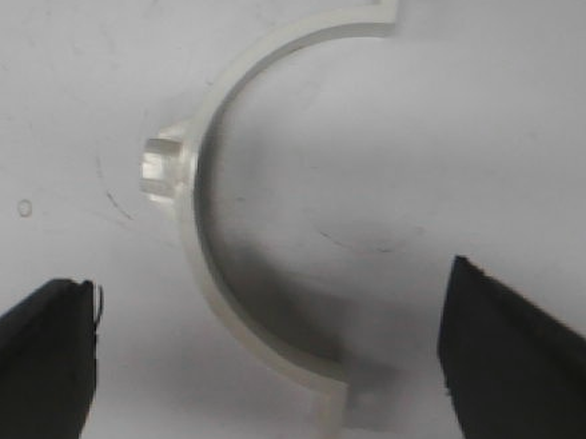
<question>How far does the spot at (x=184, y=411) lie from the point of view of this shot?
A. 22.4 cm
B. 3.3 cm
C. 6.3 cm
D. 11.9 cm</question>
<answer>A.</answer>
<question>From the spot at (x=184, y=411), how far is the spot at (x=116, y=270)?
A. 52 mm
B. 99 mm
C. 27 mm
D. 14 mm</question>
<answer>A.</answer>
